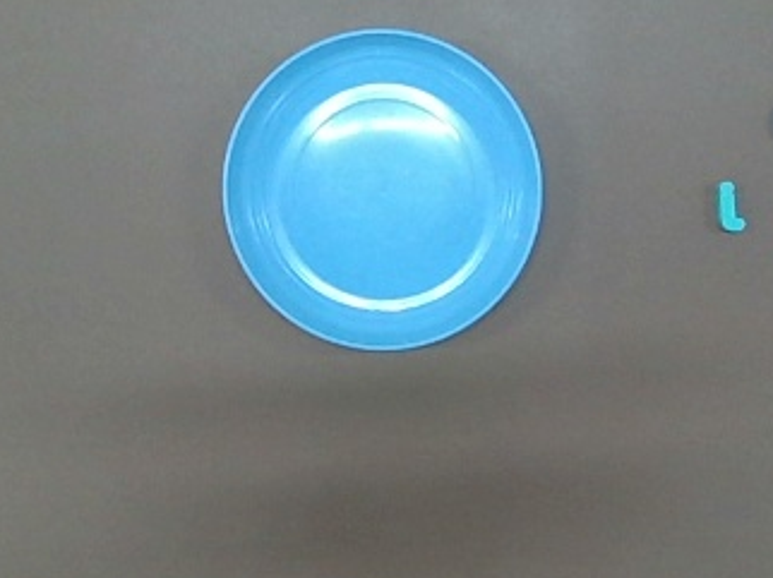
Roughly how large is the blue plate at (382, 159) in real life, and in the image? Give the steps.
Physical size ≈ 19.8 cm
Edge pixels: (382, 29), (382, 348)
Apparent size = 348 - 29 = 319 px
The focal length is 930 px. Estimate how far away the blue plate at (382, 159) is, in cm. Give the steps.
Distance from the camera = focal length * physical size / apparent size = 930 * 19.8 / 319 = 57.7 cm
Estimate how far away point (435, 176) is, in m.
0.59
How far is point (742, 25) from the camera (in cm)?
58.1
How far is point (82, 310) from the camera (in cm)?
61.3
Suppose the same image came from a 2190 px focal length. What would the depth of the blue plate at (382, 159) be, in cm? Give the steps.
Distance from the camera = focal length * physical size / apparent size = 2190 * 19.8 / 319 = 135.9 cm
